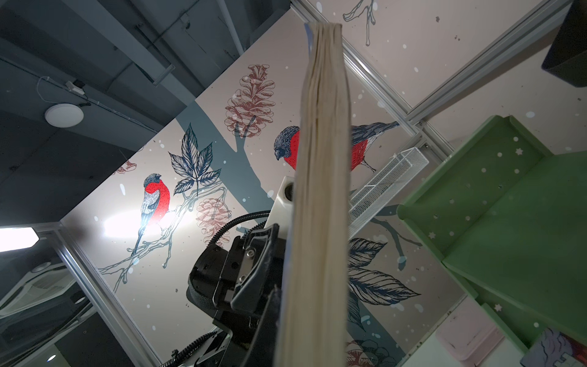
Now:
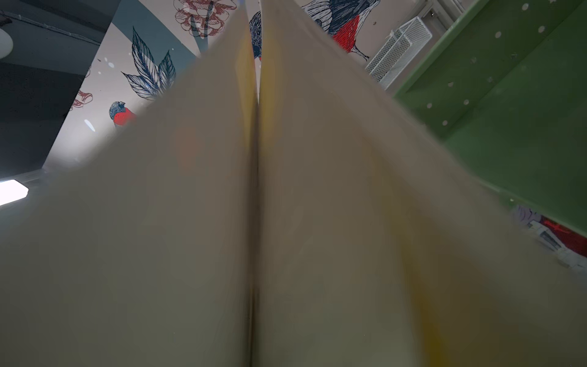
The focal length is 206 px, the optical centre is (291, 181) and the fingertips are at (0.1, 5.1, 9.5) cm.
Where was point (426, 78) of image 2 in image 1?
[429, 193]
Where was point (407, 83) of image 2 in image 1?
[414, 196]
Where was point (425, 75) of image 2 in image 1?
[430, 191]
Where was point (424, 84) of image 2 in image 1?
[430, 198]
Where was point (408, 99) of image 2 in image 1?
[416, 209]
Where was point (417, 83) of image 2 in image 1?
[423, 197]
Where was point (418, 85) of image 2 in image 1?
[423, 197]
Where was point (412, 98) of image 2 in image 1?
[420, 208]
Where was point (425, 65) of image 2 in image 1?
[429, 183]
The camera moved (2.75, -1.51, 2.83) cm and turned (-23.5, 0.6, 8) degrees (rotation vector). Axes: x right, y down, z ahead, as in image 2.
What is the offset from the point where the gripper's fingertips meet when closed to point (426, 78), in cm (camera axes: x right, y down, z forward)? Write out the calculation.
In image 1: (429, 193)
Lens distortion: small
Without the rotation = (429, 193) rotated by (23.5, -0.6, -8) degrees = (431, 84)
Shift in y = 84 - 78 = 6 px, too small to triangulate
Depth ≈ 24.1 cm
Right of the camera ≈ 15.7 cm
Down from the camera ≈ -11.3 cm
Offset = (right, down, depth) - fingertips = (15.7, -11.3, 24.1) - (0.1, 5.1, 9.5) = (15.6, -16.4, 14.6) cm
Between the fingers? no
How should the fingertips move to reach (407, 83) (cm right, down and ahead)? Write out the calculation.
In image 1: (414, 196)
Lens distortion: small
Without the rotation = (414, 196) rotated by (23.5, -0.6, -8) degrees = (415, 90)
Shift in x = 415 - 407 = 8 px, too small to triangulate
Depth ≈ 24.2 cm
Right of the camera ≈ 13.6 cm
Down from the camera ≈ -10.7 cm
Offset = (right, down, depth) - fingertips = (13.6, -10.7, 24.2) - (0.1, 5.1, 9.5) = (13.5, -15.8, 14.7) cm
Between the fingers? no
